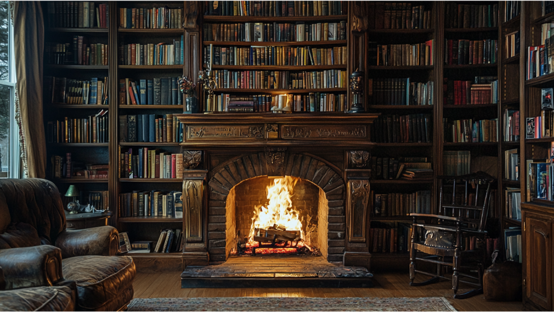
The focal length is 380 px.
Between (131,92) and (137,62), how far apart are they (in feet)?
1.02

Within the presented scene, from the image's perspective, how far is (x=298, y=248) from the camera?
3.93m

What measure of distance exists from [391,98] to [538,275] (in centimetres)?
196

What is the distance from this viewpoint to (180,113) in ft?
13.0

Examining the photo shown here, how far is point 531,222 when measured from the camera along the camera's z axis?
2.80 m

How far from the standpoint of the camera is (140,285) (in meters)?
3.31

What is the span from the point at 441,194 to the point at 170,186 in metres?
2.77

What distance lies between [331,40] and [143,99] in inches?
78.2

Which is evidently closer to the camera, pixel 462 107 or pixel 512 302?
pixel 512 302

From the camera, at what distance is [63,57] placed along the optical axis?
12.5 ft

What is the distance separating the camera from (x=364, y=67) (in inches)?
144

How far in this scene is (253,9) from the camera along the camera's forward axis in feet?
12.2

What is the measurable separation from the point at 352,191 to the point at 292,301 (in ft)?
3.85

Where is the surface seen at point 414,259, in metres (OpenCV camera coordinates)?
(1.22, 0.92, 3.35)

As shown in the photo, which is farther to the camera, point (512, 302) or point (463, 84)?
point (463, 84)

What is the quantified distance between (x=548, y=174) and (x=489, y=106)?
1230mm

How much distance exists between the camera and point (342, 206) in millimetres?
3609

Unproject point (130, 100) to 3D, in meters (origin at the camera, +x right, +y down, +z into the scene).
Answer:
(-1.51, -0.58, 3.88)

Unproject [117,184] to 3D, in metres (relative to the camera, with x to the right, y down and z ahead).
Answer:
(-1.61, 0.28, 3.79)

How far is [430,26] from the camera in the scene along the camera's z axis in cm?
380

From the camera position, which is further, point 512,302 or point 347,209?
point 347,209
